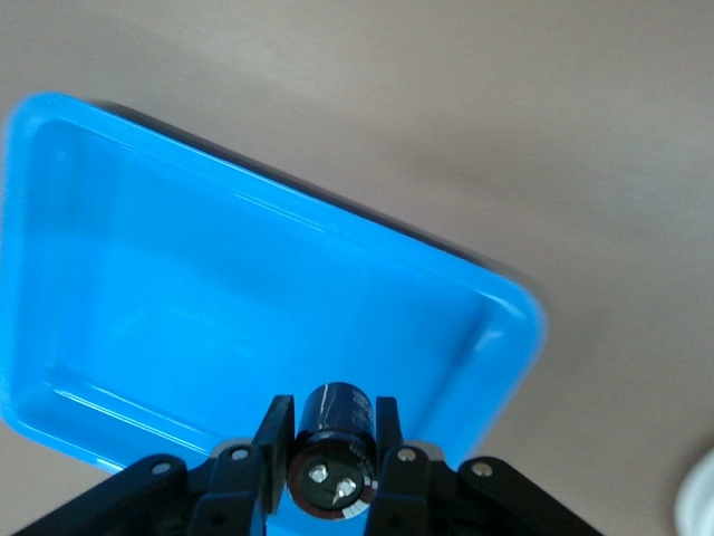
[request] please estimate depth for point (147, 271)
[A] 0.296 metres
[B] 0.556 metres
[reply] [A] 0.296 metres
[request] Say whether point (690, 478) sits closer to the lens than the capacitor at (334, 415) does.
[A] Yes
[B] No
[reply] [B] No
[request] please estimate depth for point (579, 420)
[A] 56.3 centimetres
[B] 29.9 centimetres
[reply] [B] 29.9 centimetres
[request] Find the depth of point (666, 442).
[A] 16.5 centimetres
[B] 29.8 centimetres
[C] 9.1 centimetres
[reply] [B] 29.8 centimetres
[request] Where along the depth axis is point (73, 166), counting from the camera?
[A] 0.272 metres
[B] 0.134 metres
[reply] [A] 0.272 metres
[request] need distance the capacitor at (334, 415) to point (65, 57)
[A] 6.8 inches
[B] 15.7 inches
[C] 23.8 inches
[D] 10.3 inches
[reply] [D] 10.3 inches
